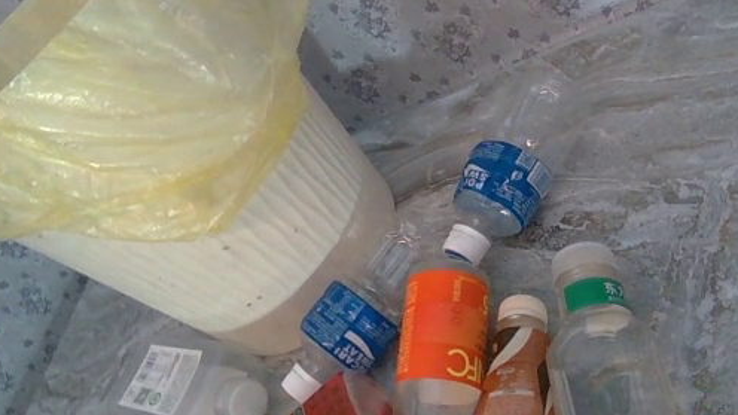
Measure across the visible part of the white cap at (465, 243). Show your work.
Actual size ≈ 2.8 cm
Edge pixels: (449, 235), (484, 252)
Size in pixels = sqrt((484 - 449)^2 + (252 - 235)^2) = 39 px
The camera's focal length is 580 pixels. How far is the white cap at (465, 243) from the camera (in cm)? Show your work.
Depth = focal length * actual size / size in pixels = 580 * 2.8 / 39 = 41.6 cm
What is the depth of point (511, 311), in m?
0.381
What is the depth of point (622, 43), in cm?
51.2
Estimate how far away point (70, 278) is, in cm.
87.9
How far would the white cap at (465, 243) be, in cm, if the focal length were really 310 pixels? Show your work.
Depth = focal length * actual size / size in pixels = 310 * 2.8 / 39 = 22.3 cm
